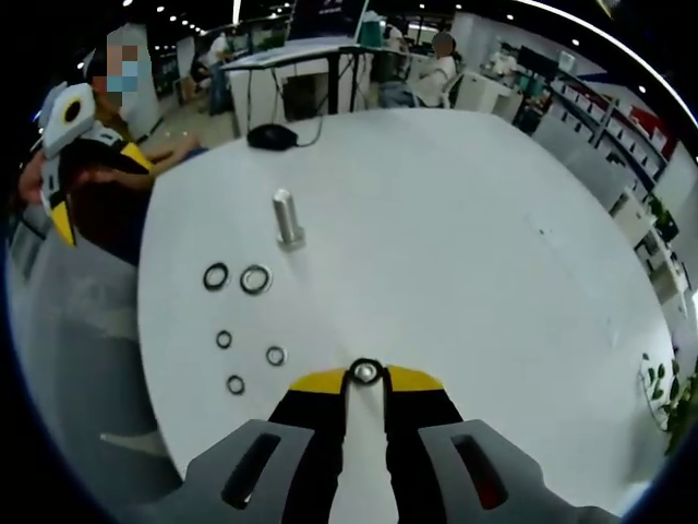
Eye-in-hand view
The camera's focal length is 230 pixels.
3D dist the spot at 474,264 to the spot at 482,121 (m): 0.671
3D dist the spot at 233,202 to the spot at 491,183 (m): 0.437
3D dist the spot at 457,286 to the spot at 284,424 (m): 0.223
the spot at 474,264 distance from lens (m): 0.254
